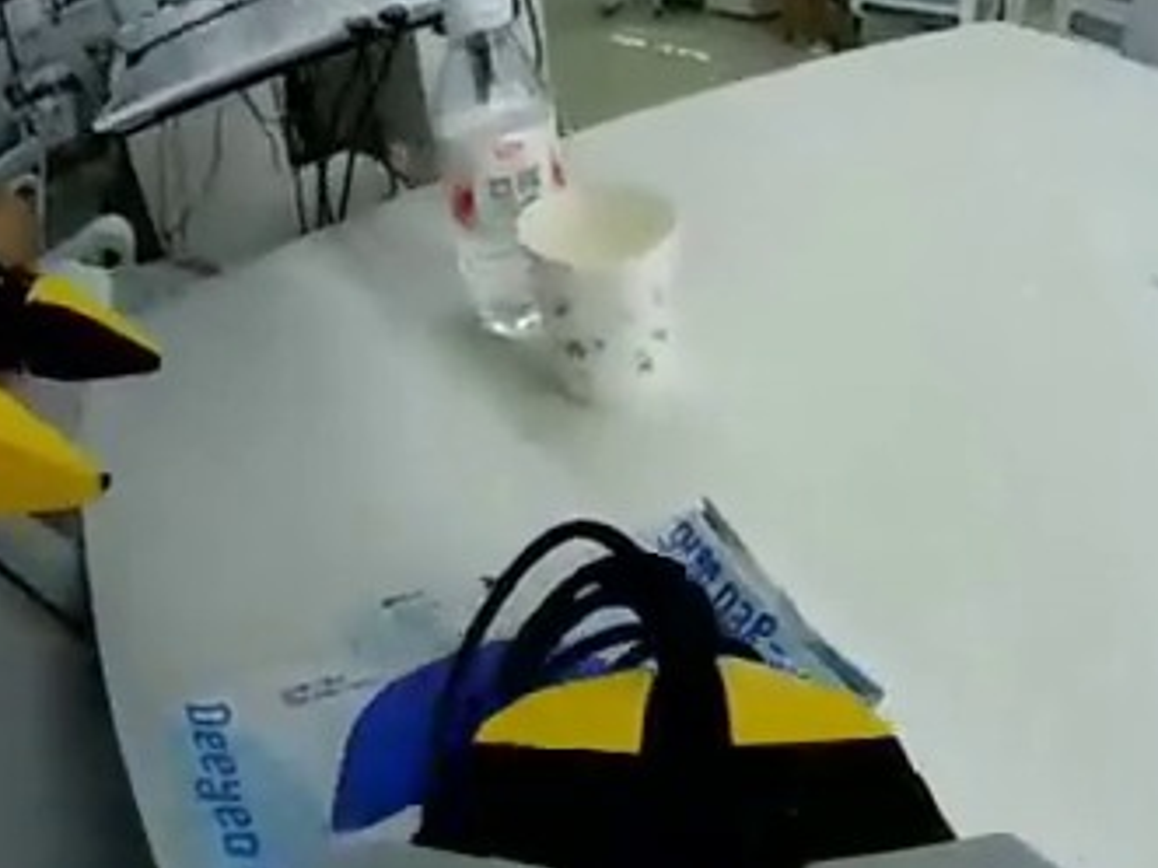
the paper cup, width

5.6 cm

longest dimension the paper cup

9.9 cm

How far apart are the paper cup located at x=596, y=302 and the bottle located at x=495, y=103 in real space, point to point?

10.3 cm

